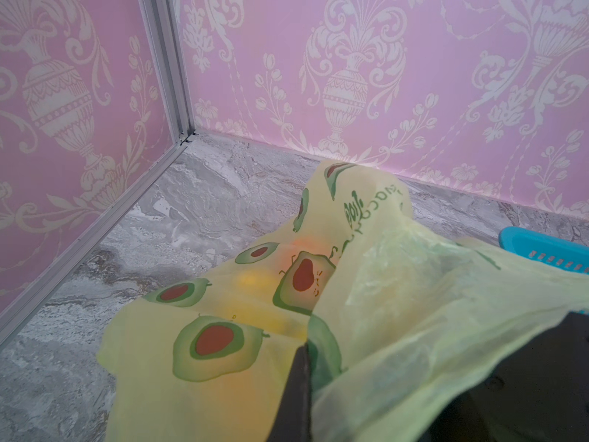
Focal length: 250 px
The z-distance from the camera to point (109, 314) is 10.8 in.
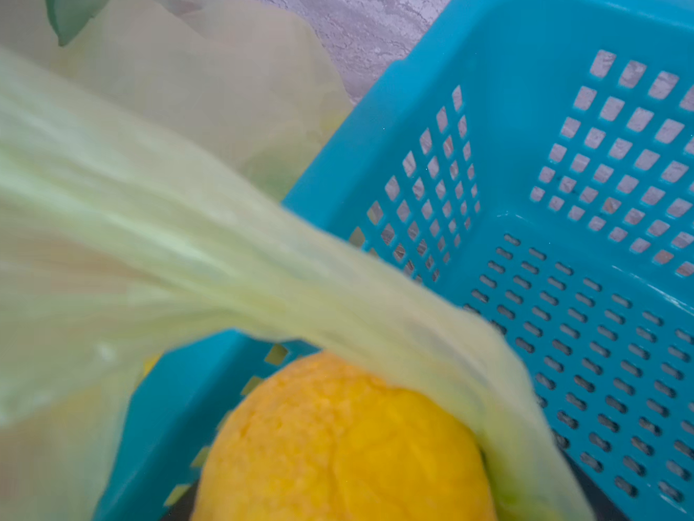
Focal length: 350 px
The z-distance from the camera to point (187, 380) is 3.8 in.
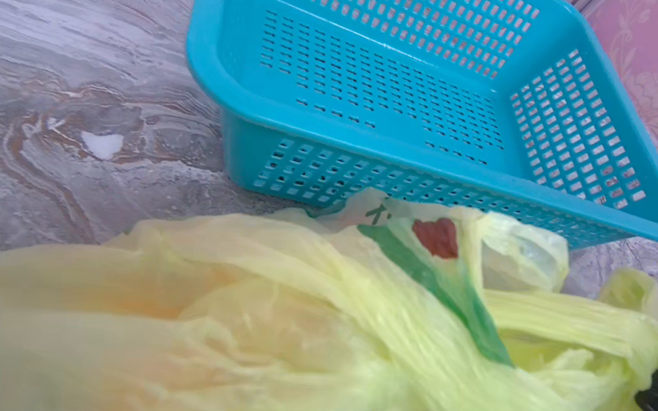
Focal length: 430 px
The z-distance from the camera to point (653, 337) is 5.5 in.
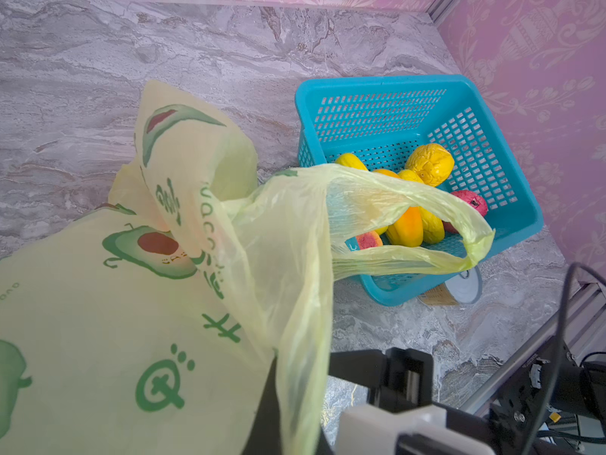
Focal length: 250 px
The z-distance from the camera to point (320, 154) is 11.3 in.
